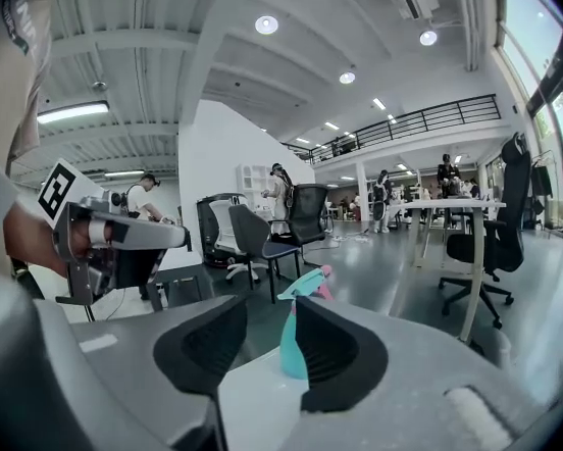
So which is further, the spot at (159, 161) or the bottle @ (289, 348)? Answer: the spot at (159, 161)
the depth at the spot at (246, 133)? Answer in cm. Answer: 338.2 centimetres
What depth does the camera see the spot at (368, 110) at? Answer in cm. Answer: 538.3 centimetres
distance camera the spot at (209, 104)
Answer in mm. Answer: 2743 millimetres
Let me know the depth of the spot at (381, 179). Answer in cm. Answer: 315.1 centimetres
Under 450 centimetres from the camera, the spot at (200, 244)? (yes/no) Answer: yes
